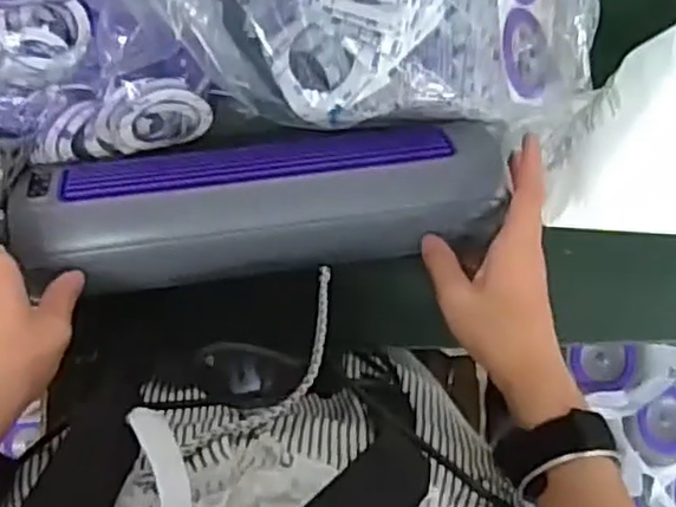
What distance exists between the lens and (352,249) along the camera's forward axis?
53.5cm

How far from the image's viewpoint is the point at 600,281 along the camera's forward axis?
0.664 metres

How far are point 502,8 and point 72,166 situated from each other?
29.9 centimetres

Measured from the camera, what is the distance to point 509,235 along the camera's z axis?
48.1 cm

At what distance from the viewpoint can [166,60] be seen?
50.3cm

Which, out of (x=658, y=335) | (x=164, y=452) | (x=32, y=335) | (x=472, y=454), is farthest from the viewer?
(x=658, y=335)

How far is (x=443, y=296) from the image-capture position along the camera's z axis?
0.471 metres

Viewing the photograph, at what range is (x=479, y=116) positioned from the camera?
0.539 metres

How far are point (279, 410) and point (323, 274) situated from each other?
110 millimetres

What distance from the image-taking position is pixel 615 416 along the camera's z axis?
0.704 m

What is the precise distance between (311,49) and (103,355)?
0.806 ft

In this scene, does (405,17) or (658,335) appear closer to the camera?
(405,17)

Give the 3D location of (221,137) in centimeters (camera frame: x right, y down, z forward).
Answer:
(-8.1, -8.0, 55.4)

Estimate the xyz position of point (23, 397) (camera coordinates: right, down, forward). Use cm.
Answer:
(-15.6, 7.1, 39.4)

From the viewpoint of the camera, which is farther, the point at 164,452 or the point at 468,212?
the point at 468,212

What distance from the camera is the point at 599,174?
1.803 feet

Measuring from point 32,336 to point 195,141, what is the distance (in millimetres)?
199

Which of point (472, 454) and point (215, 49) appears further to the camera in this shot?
point (472, 454)

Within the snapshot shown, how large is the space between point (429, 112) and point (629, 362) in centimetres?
33.5

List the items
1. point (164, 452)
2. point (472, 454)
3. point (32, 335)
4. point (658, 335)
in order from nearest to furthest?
point (164, 452) < point (32, 335) < point (472, 454) < point (658, 335)

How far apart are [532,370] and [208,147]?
267 millimetres

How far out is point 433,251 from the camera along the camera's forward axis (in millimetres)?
509

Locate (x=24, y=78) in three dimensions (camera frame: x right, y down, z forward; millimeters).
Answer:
(-199, -111, 507)
